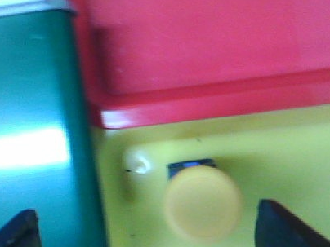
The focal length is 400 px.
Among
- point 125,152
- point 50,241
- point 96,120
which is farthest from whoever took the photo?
point 125,152

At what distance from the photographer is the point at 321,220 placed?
269 mm

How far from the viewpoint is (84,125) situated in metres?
0.203

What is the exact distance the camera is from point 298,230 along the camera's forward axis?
9.5 cm

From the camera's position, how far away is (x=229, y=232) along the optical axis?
0.193 m

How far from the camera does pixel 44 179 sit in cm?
19.9

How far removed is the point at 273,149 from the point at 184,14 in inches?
4.24

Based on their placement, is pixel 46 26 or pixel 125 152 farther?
pixel 125 152

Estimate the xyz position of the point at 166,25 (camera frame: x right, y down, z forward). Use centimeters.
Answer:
(0.1, -6.6, 27.1)

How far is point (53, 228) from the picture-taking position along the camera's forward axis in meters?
0.198

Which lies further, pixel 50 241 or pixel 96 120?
pixel 96 120

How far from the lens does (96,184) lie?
204 mm

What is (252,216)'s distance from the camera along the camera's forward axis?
0.880 ft

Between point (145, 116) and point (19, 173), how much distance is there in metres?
0.079

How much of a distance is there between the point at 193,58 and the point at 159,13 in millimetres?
38

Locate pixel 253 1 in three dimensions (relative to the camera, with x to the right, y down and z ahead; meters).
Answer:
(0.058, -0.081, 0.272)

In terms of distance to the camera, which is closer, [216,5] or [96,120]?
[96,120]

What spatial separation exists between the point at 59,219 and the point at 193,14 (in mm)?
158

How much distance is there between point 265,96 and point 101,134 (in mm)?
100

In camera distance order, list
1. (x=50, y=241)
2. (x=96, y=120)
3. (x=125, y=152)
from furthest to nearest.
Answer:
(x=125, y=152), (x=96, y=120), (x=50, y=241)

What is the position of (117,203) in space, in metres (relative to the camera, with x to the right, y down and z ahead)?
(-0.031, 0.051, 0.257)

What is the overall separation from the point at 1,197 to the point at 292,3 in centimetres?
21.5

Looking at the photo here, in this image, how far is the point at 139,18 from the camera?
27.1 cm
